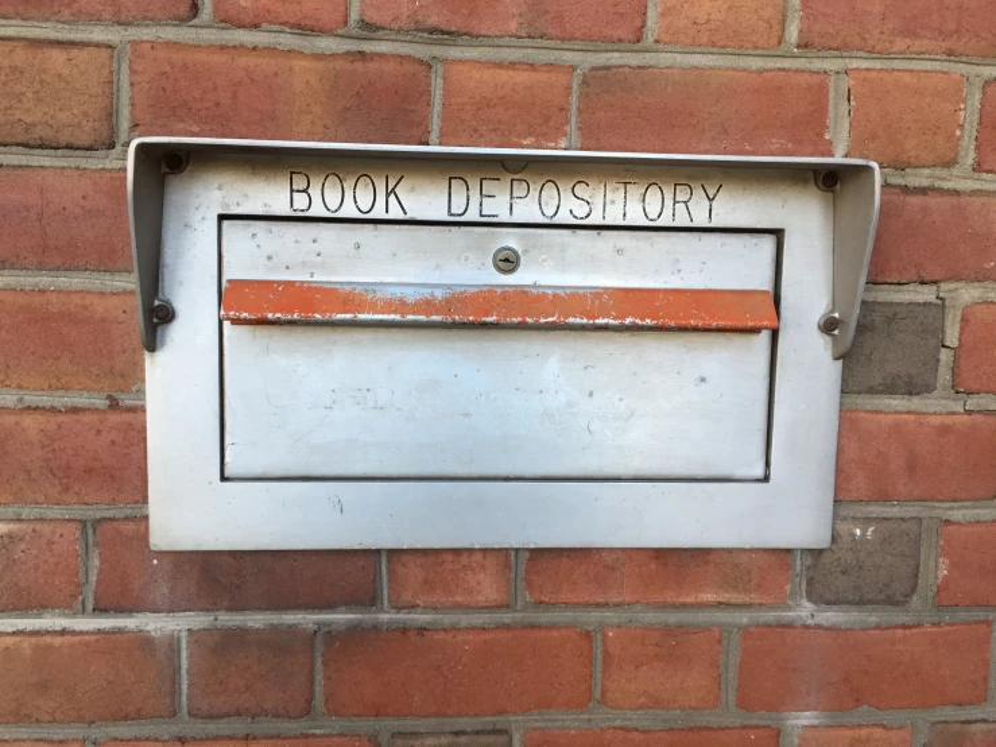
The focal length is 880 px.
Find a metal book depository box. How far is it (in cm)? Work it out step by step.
Location: (495, 343)
Edge pixels: (144, 343), (851, 337)
Span in the image = sqrt((851 - 144)**2 + (343 - 337)**2) = 707 px
Actual span ~ 49.5 cm
Depth = focal length * actual span / span in the image = 880 * 49.5 / 707 = 61.6 cm
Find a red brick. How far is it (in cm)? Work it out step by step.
Location: (279, 93)
Edge pixels: (131, 88), (427, 101)
Span in the image = sqrt((427 - 131)**2 + (101 - 88)**2) = 296 px
Actual span ~ 20.4 cm
Depth = focal length * actual span / span in the image = 880 * 20.4 / 296 = 60.6 cm
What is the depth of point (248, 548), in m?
0.63
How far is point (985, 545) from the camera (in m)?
0.67
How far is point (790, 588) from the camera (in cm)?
67.3
